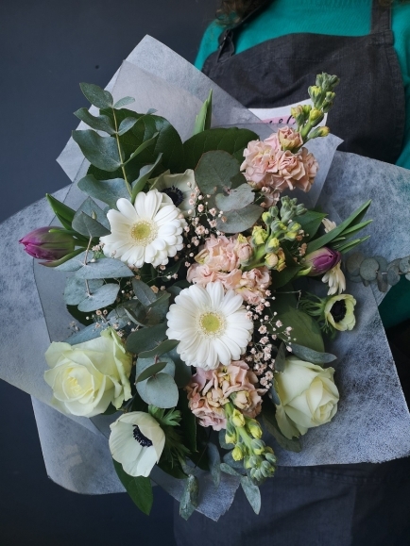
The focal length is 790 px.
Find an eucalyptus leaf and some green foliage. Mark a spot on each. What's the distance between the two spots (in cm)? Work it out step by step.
Eucalyptus leaf: at (104, 270), depth ≈ 80.5 cm
Green foliage: at (216, 142), depth ≈ 87.7 cm
Gap across the image ≈ 18.3 cm
Depth gap = 87.7 − 80.5 = 7.2 cm
Distance = √(gap across the image² + depth gap²) = √(18.3² + 7.2²) = 19.7 cm
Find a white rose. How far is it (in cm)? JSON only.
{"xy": [89, 374], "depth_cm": 81.3}
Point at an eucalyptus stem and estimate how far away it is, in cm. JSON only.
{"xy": [121, 156], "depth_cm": 82.9}
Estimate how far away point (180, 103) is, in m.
0.961
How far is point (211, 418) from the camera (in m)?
0.832
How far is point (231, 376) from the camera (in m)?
0.803
